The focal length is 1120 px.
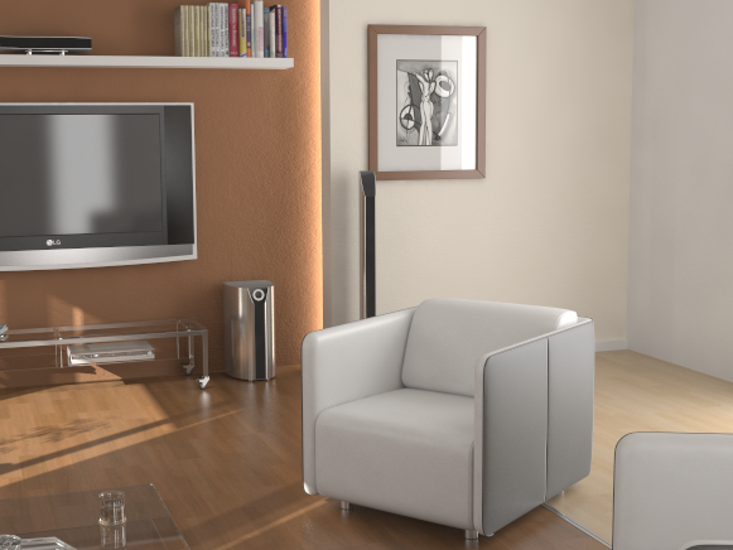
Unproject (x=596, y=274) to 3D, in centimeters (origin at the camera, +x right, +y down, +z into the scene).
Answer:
(143, 0, 705)

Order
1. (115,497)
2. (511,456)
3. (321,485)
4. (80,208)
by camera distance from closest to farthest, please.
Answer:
(115,497) < (511,456) < (321,485) < (80,208)

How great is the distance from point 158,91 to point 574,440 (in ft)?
10.6

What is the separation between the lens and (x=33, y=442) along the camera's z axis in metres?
5.03

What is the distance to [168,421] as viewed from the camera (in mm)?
5385

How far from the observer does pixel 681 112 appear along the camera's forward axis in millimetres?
6531

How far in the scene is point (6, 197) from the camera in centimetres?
592

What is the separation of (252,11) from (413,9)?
932 mm

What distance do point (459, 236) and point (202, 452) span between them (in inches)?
96.0

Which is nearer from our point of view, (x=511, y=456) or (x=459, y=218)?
(x=511, y=456)

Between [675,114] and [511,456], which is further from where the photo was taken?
[675,114]

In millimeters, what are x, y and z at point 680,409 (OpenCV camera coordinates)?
(1559, 668, 5633)

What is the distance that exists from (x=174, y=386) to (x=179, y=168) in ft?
3.99

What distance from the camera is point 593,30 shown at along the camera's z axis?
6.85 metres

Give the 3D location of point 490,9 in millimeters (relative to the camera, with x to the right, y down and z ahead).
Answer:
(724, -1560, 6591)

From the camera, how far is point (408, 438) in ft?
12.6

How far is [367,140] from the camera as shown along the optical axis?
643 cm

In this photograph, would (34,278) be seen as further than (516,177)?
No

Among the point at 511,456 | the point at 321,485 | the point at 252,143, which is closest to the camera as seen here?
the point at 511,456

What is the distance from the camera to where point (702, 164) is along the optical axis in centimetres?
638

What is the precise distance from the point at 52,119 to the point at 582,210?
322 cm

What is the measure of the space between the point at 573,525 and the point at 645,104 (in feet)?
11.8

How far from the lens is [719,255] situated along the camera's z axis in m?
6.28
